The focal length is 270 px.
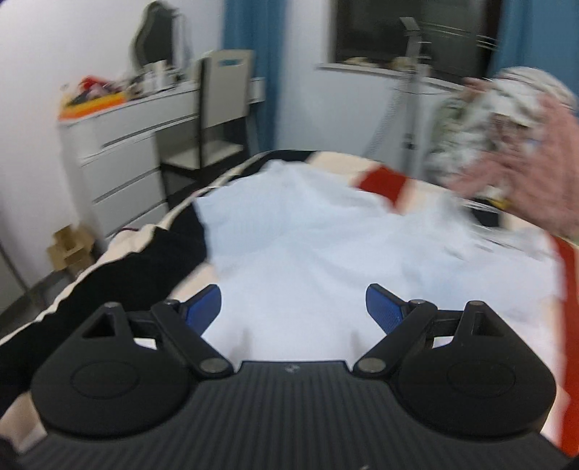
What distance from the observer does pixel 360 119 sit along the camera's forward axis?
1.607m

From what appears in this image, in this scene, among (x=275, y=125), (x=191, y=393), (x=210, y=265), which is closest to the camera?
(x=191, y=393)

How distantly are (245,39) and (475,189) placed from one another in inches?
77.14

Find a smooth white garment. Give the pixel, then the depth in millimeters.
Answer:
(308,235), 344 millimeters

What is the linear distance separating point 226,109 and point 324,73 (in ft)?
2.489

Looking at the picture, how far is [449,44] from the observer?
3.808 ft

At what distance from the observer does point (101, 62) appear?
1.012 metres

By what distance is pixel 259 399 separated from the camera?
4.7 centimetres

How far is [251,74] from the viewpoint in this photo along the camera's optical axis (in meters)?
1.388

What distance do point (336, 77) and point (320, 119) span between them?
1.062ft

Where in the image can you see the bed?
(565, 275)

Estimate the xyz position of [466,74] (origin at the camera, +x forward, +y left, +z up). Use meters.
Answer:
(1.192, -1.045, 0.917)

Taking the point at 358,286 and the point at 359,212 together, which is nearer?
the point at 358,286

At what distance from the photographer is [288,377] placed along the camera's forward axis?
53mm

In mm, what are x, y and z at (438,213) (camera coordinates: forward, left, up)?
(345, -206, 16)

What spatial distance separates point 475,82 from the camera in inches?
34.07

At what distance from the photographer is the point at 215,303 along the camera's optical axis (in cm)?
12.2

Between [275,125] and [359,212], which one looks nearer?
[359,212]

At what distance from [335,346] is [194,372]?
0.657 ft
